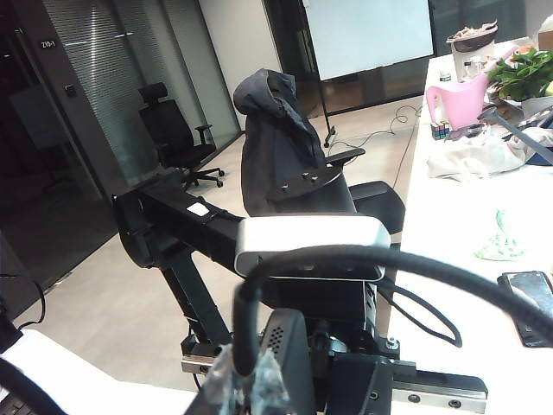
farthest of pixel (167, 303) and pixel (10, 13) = pixel (10, 13)
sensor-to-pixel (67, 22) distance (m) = 3.5
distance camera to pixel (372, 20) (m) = 3.6
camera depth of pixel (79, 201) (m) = 3.7
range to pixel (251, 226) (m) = 0.2
